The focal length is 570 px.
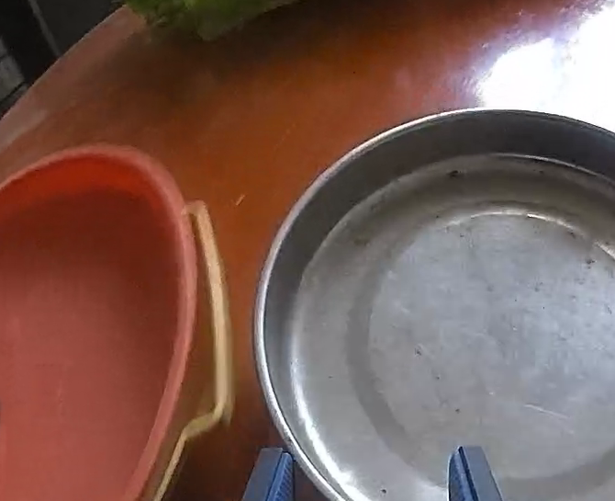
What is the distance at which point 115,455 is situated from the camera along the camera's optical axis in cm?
14.4

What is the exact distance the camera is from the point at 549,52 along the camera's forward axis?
243 millimetres

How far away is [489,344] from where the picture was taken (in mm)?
143

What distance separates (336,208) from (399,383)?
0.06 metres

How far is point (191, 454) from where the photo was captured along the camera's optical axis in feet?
0.50

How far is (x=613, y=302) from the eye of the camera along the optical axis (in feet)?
0.46

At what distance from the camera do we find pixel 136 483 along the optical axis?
0.11 m

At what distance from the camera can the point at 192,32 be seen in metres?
0.32

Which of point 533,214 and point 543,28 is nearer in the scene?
point 533,214

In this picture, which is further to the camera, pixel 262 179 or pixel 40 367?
pixel 262 179

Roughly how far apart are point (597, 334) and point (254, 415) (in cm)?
9.8

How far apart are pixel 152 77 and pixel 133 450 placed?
0.729 feet

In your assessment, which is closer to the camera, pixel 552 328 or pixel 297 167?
pixel 552 328

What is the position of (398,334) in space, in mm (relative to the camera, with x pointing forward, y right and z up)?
(151, 25, -23)

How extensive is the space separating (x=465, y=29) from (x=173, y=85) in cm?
15.4

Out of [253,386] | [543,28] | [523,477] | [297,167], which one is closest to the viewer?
[523,477]

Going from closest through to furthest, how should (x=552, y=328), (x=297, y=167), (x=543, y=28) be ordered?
1. (x=552, y=328)
2. (x=297, y=167)
3. (x=543, y=28)

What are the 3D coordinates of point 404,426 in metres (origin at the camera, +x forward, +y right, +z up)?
(0.136, 0.024, -0.044)

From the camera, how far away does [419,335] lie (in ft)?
0.49

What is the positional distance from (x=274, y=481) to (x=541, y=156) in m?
0.12

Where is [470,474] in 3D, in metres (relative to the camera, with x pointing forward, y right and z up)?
(0.103, 0.032, -0.044)

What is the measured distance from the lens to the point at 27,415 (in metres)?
0.16

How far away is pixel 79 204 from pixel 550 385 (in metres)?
0.17
